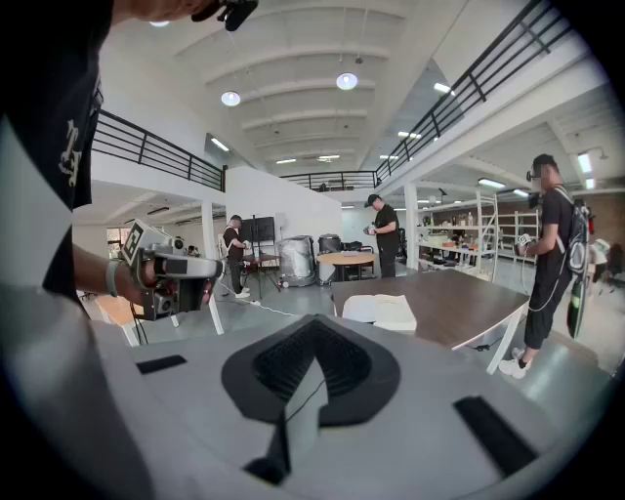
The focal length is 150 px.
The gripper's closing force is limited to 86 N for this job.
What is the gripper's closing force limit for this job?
86 N
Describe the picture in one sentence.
A fisheye view of a large, bright indoor workspace with a railed upper level, several people in dark clothes standing around, tables, shelves, and handheld devices.
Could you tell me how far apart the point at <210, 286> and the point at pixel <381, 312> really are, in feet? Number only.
2.3
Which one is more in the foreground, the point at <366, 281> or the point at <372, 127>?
point at <366, 281>
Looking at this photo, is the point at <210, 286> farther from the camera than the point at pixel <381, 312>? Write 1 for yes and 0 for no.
0
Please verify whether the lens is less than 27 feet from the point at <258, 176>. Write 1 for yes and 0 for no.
1
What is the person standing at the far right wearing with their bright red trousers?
The trousers are black, not red.
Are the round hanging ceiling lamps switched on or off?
The round hanging lamps are switched on.
